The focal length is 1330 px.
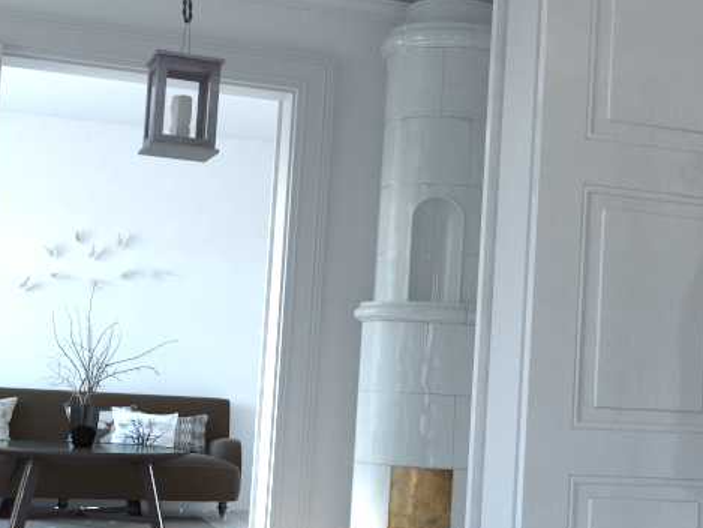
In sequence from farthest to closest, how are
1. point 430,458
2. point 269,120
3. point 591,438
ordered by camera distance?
point 269,120 > point 430,458 > point 591,438

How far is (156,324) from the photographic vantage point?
1004 centimetres

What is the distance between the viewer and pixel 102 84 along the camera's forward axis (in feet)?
28.8

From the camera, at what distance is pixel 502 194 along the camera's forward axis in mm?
3490

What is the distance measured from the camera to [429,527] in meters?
5.69

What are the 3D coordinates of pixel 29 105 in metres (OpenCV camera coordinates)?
(-2.25, -1.11, 9.65)

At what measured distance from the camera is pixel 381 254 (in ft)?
19.8

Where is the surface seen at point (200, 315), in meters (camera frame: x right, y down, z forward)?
(-1.12, 0.39, 10.13)

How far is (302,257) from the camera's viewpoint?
621cm

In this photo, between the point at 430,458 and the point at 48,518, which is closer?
the point at 430,458

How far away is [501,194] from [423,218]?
2.47 m

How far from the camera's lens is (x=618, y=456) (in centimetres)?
323

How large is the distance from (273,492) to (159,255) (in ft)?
14.0

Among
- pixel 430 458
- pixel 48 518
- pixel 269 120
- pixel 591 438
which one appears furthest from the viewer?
pixel 269 120

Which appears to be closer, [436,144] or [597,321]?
[597,321]

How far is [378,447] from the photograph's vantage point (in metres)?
5.82

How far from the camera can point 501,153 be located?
3.53 metres

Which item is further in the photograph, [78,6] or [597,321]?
[78,6]

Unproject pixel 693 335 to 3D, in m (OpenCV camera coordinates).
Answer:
(0.87, 0.18, 3.31)

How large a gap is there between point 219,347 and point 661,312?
7096mm

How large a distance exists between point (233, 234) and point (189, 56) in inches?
227

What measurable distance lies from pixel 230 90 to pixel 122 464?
3493 mm

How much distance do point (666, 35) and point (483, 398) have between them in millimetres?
1062
